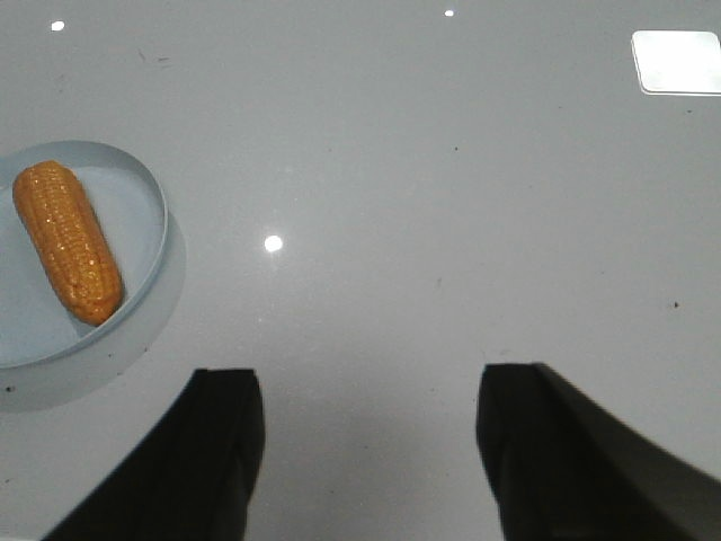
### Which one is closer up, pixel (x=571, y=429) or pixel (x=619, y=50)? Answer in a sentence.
Pixel (x=571, y=429) sits closer.

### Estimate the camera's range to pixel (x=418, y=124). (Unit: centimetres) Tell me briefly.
44.9 centimeters from the camera.

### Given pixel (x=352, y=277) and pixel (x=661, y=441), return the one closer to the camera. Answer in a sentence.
Pixel (x=661, y=441) is nearer the lens.

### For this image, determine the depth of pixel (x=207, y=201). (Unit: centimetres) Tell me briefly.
42.3 centimeters from the camera.

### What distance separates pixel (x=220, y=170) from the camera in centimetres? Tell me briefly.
Approximately 43.7 centimeters.

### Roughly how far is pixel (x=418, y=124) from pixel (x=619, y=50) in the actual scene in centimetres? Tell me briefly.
Close to 18.9 centimeters.

